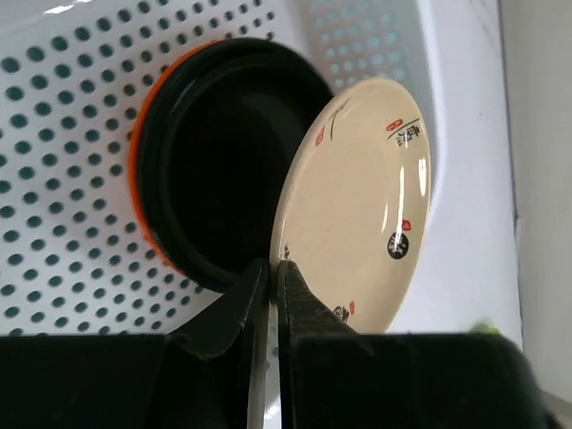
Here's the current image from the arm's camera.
Question: What's the distance from my viewpoint to the beige plate near x=364, y=201? I need it in centimetres. Digits only.
Answer: 20.2

Question: In this picture, how far from the camera is the black plate near x=229, y=172? I need it in centimetres. Digits only.
Answer: 22.8

Question: Which is nearest the camera out of the bin near x=53, y=134 and the point at x=497, y=296?
Answer: bin near x=53, y=134

Question: From the camera, how far is the point at x=371, y=48? I need it in centimetres. Digits only.
Answer: 24.6

Question: So how far away from us is the point at x=6, y=133 in this picture? I need it in centimetres. Digits only.
Answer: 17.7

Question: What is the depth value of the point at x=177, y=94? I need it in centimetres. Digits only.
Answer: 19.4

